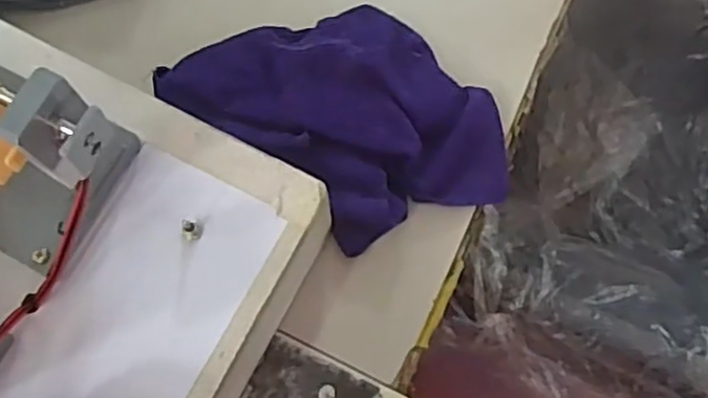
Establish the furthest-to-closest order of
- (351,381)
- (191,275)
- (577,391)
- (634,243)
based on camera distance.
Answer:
(634,243) → (577,391) → (351,381) → (191,275)

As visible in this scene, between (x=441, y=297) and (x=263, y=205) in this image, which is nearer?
(x=263, y=205)

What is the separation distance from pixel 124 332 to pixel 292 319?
0.316 ft

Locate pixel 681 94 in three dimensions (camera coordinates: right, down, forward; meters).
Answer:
(0.354, -0.116, 0.799)

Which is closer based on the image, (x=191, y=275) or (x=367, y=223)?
(x=191, y=275)

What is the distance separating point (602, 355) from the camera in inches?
19.86

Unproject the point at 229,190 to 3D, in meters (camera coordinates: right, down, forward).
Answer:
(-0.055, -0.005, 0.311)

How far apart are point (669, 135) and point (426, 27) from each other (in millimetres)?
478

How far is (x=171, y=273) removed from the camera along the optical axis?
11.72 inches

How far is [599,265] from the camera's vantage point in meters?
0.574

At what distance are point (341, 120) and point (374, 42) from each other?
5.2 cm

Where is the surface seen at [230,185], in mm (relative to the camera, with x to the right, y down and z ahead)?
(-55, -6, 311)

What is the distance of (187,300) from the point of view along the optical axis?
0.967 ft

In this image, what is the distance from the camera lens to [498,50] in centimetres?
41.1

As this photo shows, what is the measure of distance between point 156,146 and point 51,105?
3.07 inches

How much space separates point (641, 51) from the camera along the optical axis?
2.627ft

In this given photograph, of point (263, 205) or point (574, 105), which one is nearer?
point (263, 205)

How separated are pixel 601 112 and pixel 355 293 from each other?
51.7 centimetres

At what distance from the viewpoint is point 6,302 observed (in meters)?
0.291

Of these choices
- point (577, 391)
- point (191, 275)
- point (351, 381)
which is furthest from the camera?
point (577, 391)

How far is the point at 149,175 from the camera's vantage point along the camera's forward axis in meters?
0.312

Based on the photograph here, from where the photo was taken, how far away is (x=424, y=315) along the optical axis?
0.367 m

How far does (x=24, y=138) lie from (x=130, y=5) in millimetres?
206
